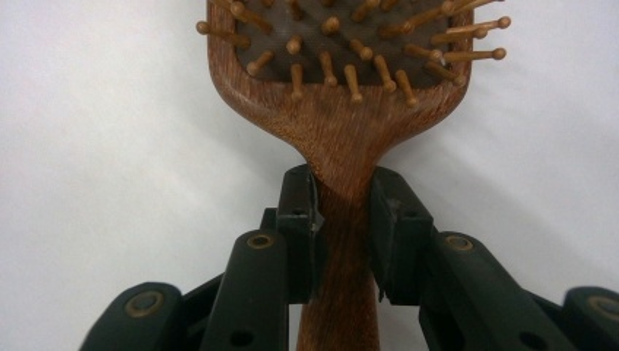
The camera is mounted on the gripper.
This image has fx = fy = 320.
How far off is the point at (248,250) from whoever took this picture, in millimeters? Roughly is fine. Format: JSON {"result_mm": 63}
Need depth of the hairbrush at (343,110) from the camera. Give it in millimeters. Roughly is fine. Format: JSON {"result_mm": 78}
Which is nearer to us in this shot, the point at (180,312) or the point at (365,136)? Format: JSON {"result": "point at (180,312)"}
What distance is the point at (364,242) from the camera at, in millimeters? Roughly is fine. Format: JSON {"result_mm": 84}
